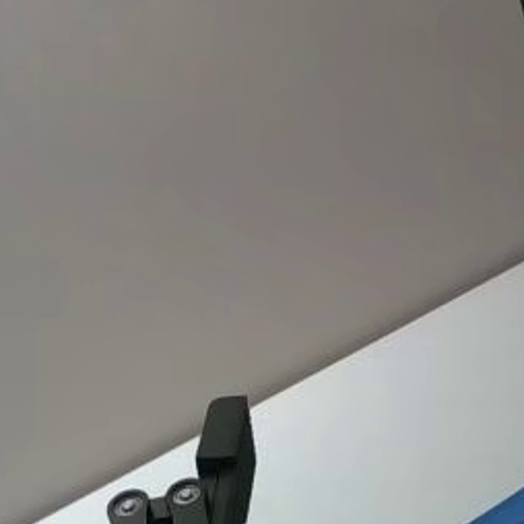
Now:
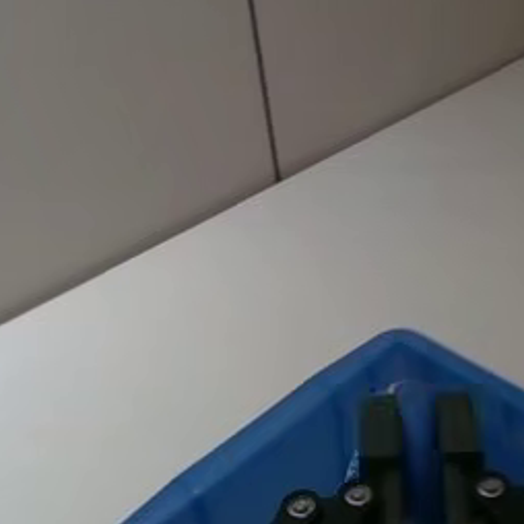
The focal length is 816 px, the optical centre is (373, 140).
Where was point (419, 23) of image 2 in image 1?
out of view
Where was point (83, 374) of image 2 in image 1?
[382, 422]
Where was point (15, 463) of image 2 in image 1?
[320, 504]
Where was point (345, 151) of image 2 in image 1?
out of view
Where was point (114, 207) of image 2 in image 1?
[410, 260]
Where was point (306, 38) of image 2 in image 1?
out of view
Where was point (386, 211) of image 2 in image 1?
out of view
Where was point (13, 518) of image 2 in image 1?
out of view
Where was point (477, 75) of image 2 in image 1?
out of view
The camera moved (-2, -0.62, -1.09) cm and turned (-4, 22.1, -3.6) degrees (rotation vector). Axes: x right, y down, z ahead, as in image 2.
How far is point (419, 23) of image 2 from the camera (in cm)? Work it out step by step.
Match in image 1: out of view, so can't triangulate
Depth: about 75.2 cm
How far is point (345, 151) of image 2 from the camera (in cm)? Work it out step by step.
Match in image 1: out of view, so can't triangulate
Depth: about 70.3 cm
